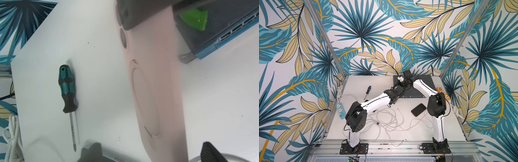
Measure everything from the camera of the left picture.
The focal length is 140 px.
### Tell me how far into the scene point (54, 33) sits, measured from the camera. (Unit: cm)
About 41.1 centimetres

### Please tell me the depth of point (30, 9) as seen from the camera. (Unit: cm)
About 42.1 centimetres

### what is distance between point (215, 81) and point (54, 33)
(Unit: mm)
About 409 millimetres

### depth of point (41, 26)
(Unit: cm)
About 44.8 centimetres

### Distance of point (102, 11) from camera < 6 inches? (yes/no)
No

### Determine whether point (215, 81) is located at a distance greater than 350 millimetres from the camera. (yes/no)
No

